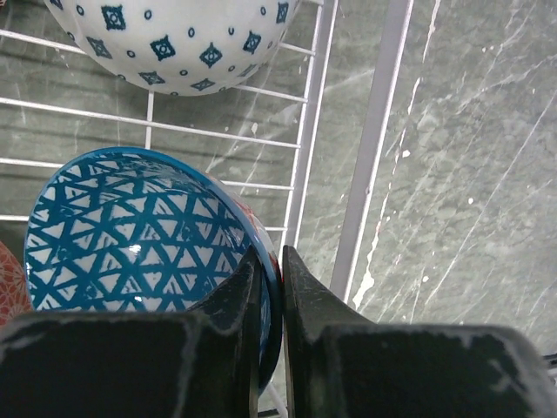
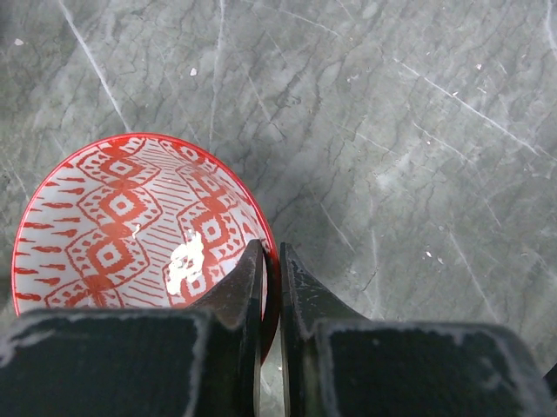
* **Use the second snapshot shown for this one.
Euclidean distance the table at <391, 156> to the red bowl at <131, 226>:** 141 mm
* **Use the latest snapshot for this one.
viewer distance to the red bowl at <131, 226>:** 174 mm
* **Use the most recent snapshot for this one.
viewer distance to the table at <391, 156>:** 180 mm
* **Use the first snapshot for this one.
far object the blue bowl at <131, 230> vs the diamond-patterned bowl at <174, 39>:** the blue bowl
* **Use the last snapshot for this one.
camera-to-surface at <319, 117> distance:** 183 mm
